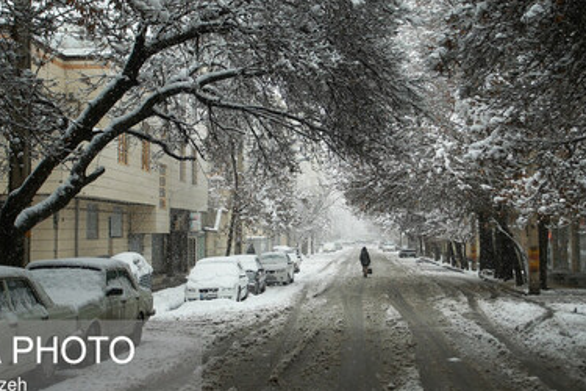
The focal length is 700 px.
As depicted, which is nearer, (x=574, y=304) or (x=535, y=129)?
(x=535, y=129)

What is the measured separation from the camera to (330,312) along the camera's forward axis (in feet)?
63.3

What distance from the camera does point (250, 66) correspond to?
12.9m

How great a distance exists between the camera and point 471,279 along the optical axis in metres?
35.4

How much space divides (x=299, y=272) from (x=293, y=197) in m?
6.48

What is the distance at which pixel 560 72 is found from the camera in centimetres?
948

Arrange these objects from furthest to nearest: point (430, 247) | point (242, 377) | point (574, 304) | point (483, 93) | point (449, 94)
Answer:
point (430, 247) → point (449, 94) → point (574, 304) → point (483, 93) → point (242, 377)

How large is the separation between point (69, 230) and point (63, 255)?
127cm

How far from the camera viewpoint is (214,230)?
166 ft

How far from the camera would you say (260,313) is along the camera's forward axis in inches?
759

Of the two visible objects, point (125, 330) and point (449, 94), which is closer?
point (125, 330)

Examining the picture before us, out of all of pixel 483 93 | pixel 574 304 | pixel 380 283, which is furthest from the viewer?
pixel 380 283

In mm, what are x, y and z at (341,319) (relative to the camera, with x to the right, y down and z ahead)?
(1201, 3039, 17186)

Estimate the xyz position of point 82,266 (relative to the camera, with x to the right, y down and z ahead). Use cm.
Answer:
(-382, 129, 1318)

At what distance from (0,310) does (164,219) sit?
2861 cm

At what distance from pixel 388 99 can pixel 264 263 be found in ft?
73.1

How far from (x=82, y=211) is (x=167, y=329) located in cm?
1439

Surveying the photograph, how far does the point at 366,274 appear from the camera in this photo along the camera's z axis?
120 ft

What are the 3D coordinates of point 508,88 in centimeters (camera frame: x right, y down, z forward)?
(348, -173, 1099)

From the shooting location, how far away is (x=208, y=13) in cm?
1234

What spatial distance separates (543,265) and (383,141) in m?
16.4

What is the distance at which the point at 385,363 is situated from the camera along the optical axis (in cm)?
1070
